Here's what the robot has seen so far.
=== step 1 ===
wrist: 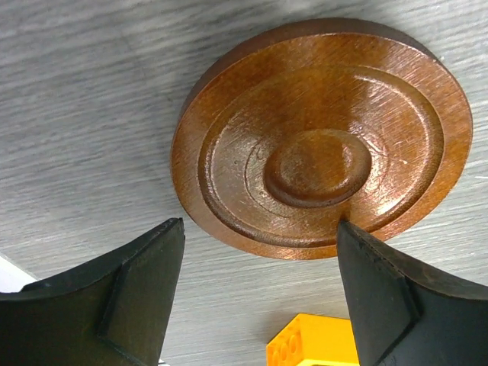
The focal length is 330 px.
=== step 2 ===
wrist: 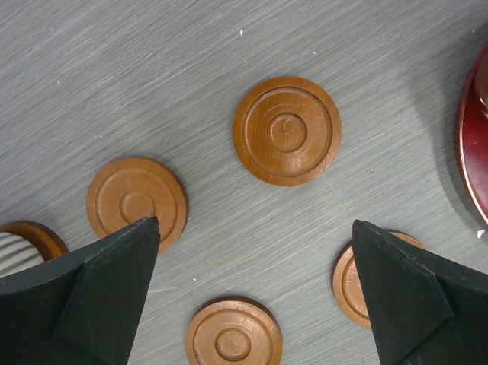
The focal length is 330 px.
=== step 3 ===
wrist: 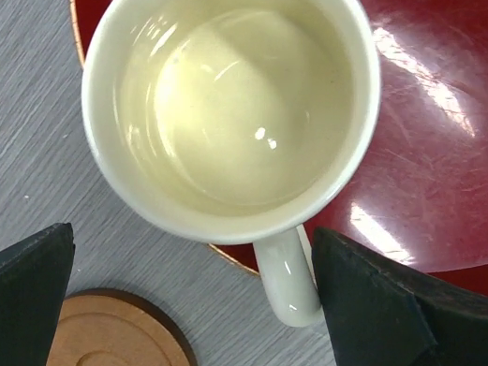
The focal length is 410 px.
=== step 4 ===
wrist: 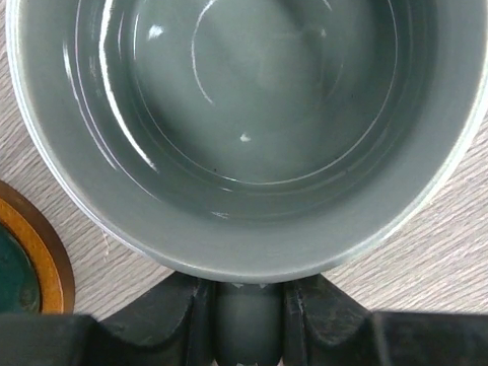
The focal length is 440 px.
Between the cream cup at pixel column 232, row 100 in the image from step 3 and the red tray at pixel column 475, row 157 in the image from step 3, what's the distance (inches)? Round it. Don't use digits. five inches
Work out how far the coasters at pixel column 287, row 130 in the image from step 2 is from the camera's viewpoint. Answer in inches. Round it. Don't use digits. thirteen inches
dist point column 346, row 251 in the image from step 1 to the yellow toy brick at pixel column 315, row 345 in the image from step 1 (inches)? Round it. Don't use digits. five inches
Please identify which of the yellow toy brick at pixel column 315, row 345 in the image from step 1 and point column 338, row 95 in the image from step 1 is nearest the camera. point column 338, row 95 in the image from step 1
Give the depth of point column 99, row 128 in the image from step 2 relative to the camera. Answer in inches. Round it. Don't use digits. fourteen inches
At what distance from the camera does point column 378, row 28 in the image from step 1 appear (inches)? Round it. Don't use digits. four inches
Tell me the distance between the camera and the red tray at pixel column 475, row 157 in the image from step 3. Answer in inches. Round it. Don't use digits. eight inches
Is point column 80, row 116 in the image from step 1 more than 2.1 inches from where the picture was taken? yes
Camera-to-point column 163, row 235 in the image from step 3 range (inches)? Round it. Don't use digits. nine inches
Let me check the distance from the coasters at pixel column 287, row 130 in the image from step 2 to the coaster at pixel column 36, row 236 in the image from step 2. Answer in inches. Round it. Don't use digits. twelve inches
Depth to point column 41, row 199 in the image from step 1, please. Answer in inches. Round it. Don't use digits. six inches
